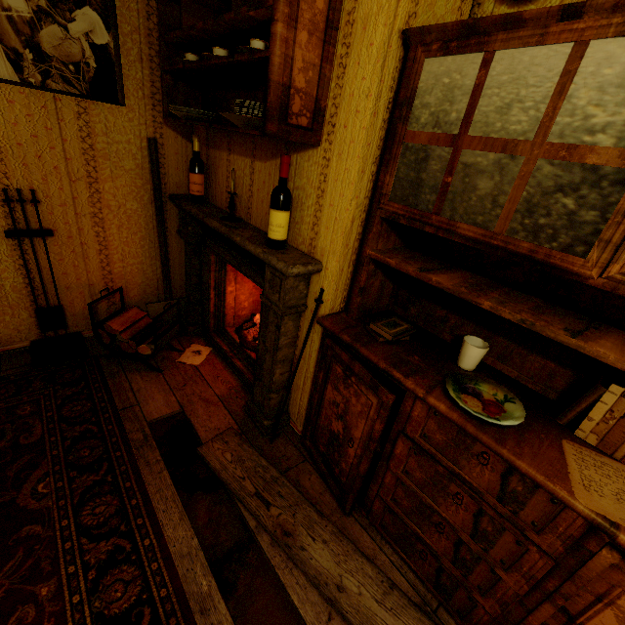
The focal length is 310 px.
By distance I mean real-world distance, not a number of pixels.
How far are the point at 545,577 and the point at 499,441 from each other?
47 cm

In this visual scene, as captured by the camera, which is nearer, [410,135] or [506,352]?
[410,135]

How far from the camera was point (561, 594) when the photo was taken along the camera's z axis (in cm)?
102

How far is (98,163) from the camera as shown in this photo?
2.25 metres

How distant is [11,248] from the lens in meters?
2.16

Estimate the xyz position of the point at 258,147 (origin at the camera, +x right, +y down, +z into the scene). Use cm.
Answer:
(-33, -100, 190)

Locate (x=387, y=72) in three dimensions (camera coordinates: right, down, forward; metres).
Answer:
(0.30, -0.96, 1.26)

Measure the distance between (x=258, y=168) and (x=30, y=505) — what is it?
2.15m

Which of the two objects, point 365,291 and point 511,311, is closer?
point 511,311

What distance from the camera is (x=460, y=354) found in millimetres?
1473

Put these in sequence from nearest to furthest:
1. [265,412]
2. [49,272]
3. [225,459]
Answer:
1. [225,459]
2. [265,412]
3. [49,272]

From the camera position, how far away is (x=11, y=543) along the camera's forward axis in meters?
1.38

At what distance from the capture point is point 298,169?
167cm

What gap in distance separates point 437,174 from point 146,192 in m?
2.29

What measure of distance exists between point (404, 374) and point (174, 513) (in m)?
1.37

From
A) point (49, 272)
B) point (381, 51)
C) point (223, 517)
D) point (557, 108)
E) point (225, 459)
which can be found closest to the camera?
point (557, 108)

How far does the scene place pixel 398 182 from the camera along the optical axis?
53.2 inches

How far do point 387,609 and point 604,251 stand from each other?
1.62 meters

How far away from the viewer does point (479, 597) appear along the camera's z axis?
1282mm

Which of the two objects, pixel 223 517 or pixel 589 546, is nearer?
pixel 589 546

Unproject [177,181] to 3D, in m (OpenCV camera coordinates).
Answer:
(-1.14, -1.10, 2.63)

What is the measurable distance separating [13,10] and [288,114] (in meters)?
1.78

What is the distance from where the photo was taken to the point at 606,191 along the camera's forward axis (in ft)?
2.74
